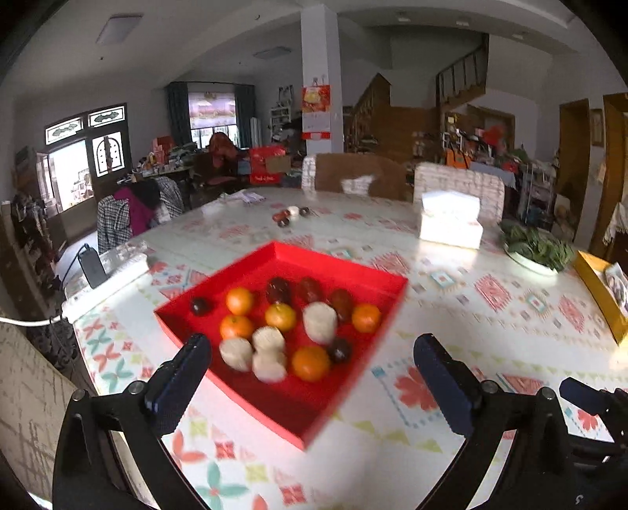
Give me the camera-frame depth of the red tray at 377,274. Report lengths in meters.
0.313 meters.

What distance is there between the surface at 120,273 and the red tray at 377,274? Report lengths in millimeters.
449 millimeters.

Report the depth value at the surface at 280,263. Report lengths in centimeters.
40.1 centimeters.

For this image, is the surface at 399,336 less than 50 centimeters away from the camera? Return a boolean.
True

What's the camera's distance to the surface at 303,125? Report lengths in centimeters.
243.4 centimeters.

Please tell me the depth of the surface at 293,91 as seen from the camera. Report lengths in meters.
5.036 meters.

